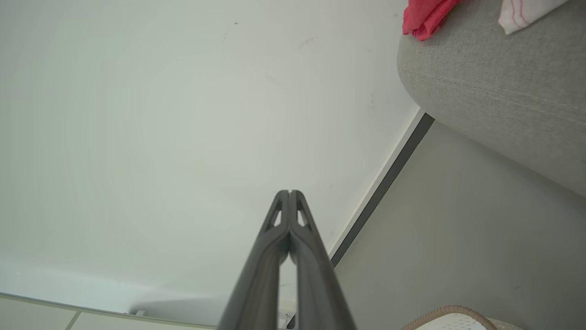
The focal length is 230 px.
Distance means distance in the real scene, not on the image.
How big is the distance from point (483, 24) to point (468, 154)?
0.434m

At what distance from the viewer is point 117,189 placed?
0.677 m

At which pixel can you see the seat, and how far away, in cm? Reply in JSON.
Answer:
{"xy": [499, 91], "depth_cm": 18.4}

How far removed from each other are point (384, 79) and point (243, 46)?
1.186 feet

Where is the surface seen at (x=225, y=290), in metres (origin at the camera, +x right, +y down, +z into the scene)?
(-0.295, 0.474, 0.983)

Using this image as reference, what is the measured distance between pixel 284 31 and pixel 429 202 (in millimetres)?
566

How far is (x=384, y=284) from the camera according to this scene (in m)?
0.677

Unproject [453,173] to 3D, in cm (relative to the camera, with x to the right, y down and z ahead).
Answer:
(40.5, -2.5, 55.3)

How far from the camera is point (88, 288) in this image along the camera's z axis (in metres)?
0.909

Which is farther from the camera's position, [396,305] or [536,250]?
[396,305]

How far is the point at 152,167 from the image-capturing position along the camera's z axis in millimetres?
648

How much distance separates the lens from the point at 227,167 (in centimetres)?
66.7

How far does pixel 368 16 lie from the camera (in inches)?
19.62

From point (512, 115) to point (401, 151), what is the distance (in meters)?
0.521

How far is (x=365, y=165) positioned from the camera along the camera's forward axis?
707 millimetres

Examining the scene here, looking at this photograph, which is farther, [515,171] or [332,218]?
[332,218]

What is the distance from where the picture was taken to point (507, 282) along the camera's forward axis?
39.1 centimetres

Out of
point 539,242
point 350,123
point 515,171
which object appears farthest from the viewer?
point 350,123
